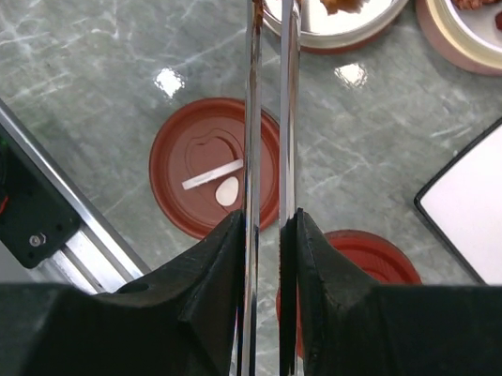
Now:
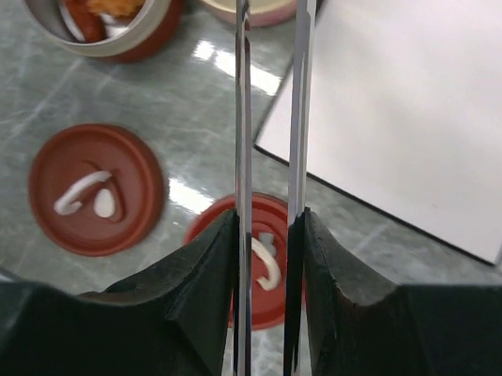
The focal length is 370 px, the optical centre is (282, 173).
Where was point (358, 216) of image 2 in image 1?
hidden
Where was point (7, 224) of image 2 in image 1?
[113, 164]
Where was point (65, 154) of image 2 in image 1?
[204, 122]
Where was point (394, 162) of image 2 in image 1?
out of view
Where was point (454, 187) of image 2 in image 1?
out of view
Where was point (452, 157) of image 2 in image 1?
out of view
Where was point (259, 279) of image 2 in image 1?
hidden
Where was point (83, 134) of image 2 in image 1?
[232, 110]
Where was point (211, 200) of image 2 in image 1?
[333, 227]
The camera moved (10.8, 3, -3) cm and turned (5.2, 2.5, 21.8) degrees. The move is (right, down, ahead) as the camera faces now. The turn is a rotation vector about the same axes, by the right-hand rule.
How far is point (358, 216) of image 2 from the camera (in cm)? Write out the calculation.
In image 1: hidden, so can't triangulate
Depth by eye ≈ 31.4 cm
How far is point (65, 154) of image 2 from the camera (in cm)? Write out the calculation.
In image 1: (204, 122)
Lens distortion: small
Without the rotation = (204, 122) rotated by (-5.2, -2.5, -21.8) degrees = (181, 190)
Disparity in x = 181 − 65 = 116 px
Pixels from centre = 181 − 282 = -101 px
Depth = (focal length × move right − pixels from centre × move ahead) ÷ disparity = (370 × 10.8 − (-101) × (-3)) ÷ 116 = (3996 − 303) ÷ 116 = 3693 ÷ 116 = 31.8 cm
